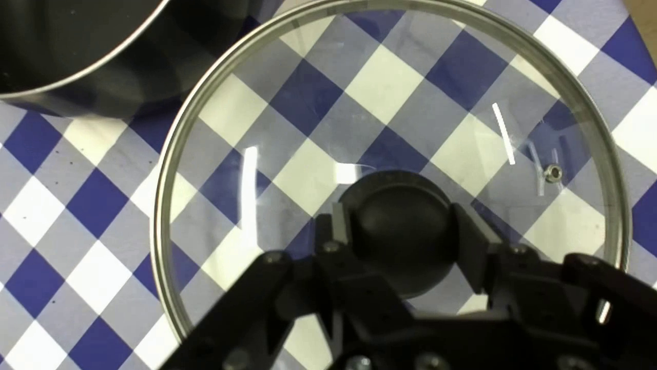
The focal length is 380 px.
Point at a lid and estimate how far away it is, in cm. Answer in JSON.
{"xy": [366, 86], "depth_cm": 28.3}
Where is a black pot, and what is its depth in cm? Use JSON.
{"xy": [105, 58], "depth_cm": 19.4}
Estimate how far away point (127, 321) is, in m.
0.30
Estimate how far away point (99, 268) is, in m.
0.30
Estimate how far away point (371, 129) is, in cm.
28.5
